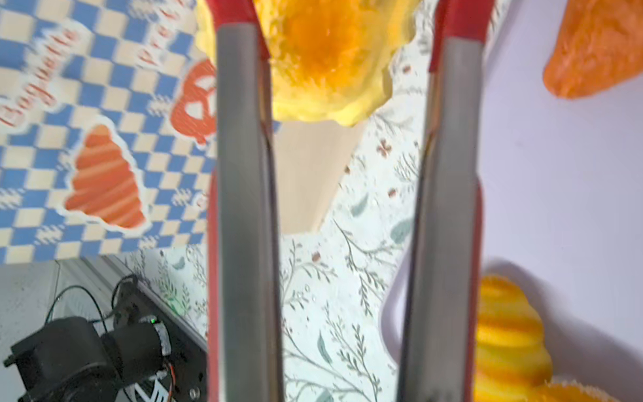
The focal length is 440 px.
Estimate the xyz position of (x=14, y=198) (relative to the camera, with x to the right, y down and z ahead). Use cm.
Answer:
(-14.6, -0.2, 21.6)

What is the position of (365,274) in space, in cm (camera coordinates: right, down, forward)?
(3.9, 5.8, 38.7)

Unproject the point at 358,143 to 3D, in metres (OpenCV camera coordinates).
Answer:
(0.034, -0.049, 0.382)

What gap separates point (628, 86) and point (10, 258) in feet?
1.184

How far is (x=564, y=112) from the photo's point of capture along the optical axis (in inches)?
11.09

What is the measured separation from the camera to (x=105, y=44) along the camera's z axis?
0.647ft

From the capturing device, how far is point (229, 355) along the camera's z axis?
0.061m

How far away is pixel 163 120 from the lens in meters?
0.235

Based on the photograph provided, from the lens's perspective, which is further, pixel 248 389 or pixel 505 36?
pixel 505 36

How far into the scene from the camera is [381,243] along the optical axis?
1.235ft

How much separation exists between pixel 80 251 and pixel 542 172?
0.290 metres

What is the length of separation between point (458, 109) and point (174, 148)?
21.3 centimetres

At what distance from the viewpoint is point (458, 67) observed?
6.1cm

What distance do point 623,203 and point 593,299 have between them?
0.196ft

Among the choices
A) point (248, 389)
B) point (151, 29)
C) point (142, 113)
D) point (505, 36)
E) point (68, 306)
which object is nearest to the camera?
point (248, 389)

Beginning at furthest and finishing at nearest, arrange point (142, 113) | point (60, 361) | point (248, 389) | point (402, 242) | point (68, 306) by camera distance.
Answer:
point (68, 306), point (60, 361), point (402, 242), point (142, 113), point (248, 389)

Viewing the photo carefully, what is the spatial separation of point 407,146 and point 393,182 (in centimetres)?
3.1

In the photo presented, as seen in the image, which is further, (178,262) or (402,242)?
(178,262)

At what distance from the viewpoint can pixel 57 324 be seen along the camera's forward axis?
477 millimetres

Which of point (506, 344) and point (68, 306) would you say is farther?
point (68, 306)

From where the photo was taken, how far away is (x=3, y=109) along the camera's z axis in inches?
7.59

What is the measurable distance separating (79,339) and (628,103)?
521 millimetres

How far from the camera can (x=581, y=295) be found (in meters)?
0.283
